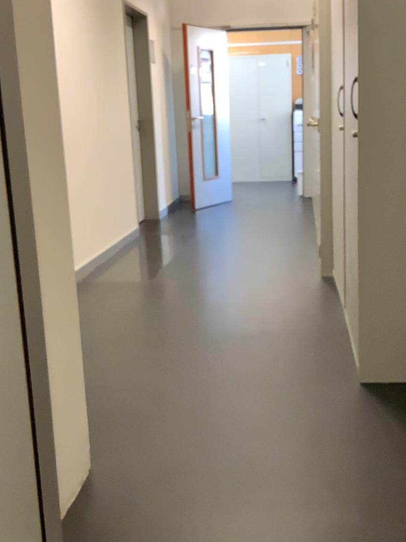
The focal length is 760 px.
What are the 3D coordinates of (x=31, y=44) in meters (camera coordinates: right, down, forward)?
(-0.41, -0.54, 1.88)

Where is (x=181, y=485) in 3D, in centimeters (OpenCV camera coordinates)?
(-6, 62, 218)

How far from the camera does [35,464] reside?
1.70 m

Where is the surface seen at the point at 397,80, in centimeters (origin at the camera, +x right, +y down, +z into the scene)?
(69, -67, 269)

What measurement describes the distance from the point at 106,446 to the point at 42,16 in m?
1.32

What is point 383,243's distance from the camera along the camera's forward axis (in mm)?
2829

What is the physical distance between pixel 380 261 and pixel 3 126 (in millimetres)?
1654

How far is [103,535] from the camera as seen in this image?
1928 mm

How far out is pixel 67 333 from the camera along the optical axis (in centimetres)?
213

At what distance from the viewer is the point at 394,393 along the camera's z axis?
2.84 metres

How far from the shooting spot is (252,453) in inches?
93.4

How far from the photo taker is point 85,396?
9.68ft

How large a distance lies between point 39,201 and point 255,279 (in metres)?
2.99

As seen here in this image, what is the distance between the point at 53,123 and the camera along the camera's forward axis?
2.02 m

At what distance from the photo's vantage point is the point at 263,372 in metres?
3.14
